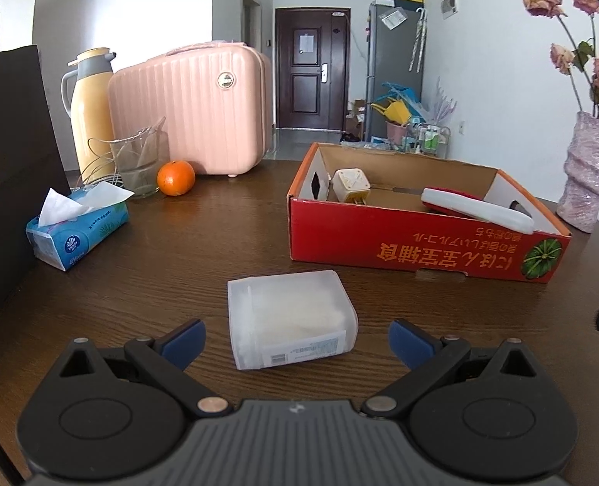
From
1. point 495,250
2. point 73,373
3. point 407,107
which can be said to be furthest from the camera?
point 407,107

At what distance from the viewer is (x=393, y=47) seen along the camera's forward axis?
229.0 cm

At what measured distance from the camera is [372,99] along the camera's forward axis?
2625 millimetres

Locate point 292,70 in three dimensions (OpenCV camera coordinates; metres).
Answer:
(-0.115, -2.802, 4.076)

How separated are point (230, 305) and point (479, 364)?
15.4cm

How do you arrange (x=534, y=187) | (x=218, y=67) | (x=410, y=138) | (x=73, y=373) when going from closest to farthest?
1. (x=73, y=373)
2. (x=218, y=67)
3. (x=534, y=187)
4. (x=410, y=138)

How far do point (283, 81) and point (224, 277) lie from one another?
475.6 centimetres

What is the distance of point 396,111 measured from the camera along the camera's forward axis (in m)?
2.284

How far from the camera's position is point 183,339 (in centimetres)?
10.9

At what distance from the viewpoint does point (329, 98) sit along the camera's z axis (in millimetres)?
4235

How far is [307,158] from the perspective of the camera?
36.2cm

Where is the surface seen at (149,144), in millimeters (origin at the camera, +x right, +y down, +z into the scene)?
(-258, -172, 430)

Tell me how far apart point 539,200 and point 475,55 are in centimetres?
133.8

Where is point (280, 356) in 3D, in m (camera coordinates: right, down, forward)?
(-0.012, 0.073, 0.175)

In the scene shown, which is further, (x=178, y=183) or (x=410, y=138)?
(x=410, y=138)

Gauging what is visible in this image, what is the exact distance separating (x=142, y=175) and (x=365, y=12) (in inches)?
184.07

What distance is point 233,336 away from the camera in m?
0.168

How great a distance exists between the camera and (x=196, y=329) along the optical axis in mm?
120

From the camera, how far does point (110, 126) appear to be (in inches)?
18.79

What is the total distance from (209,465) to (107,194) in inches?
15.40

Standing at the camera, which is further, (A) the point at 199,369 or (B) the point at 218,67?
(B) the point at 218,67

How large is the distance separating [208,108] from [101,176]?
306 mm

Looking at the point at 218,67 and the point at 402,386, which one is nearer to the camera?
the point at 402,386
